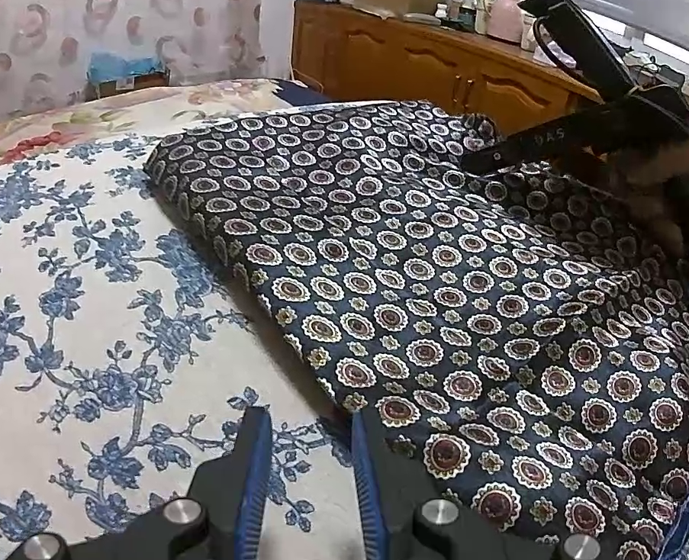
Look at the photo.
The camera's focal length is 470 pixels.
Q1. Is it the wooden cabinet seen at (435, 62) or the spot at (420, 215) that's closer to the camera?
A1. the spot at (420, 215)

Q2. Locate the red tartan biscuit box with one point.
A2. not in frame

